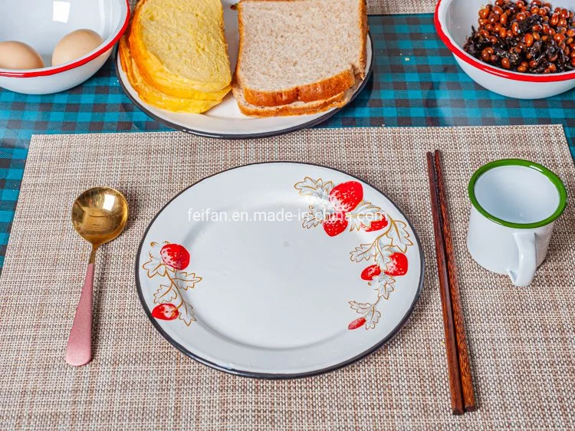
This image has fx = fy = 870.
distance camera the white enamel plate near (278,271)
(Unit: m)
Around 0.668 m

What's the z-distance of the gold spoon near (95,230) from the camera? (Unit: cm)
Around 69.9 cm

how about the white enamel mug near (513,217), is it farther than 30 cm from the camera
Yes

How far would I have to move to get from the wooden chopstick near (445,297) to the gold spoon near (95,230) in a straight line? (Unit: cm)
Around 28.0 cm

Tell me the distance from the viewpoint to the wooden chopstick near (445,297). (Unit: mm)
Around 652 mm

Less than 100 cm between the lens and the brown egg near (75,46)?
Yes

